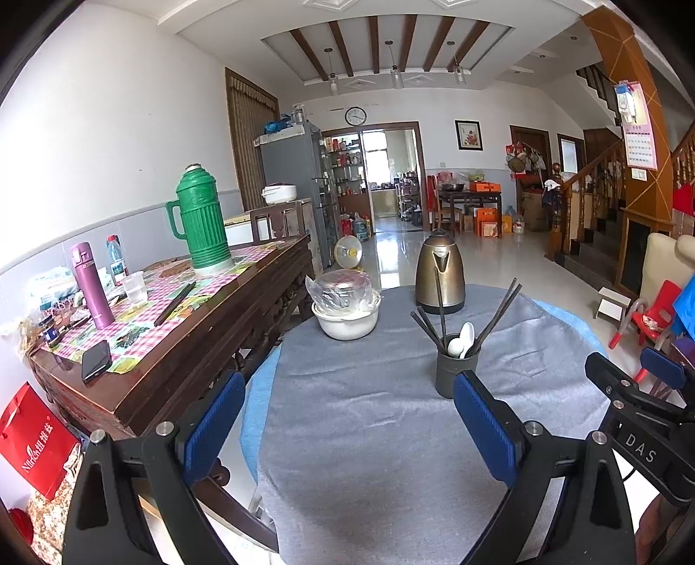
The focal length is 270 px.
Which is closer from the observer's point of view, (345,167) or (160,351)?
(160,351)

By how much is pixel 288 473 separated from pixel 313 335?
1.362 ft

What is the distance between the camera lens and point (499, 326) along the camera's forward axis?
627mm

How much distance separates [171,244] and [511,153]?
5.343m

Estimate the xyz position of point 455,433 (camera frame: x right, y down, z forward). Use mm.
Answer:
(181, 225, 376)

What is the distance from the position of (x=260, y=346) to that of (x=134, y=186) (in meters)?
1.339

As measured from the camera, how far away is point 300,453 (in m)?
0.385

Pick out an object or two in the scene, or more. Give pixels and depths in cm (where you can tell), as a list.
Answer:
- dark grey utensil holder (454,374)
- round table (369,435): 40.8 cm
- plastic-covered white bowl (345,313): 64.1 cm
- green thermos (202,217): 64.5 cm
- wooden sideboard (173,348): 36.1 cm
- bronze kettle (440,274)

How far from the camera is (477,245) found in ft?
11.358

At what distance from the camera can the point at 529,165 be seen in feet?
12.421

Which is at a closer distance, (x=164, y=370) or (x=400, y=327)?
(x=164, y=370)

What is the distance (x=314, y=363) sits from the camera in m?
0.614

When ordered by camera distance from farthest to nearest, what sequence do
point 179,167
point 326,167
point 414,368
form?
point 326,167, point 179,167, point 414,368

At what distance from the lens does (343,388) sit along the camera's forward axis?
20.66 inches

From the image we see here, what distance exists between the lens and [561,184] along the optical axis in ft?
6.985

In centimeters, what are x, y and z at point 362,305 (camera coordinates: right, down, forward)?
(3.8, 1.8, 64.6)

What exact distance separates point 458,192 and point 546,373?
4110mm

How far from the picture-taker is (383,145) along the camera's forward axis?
4239mm
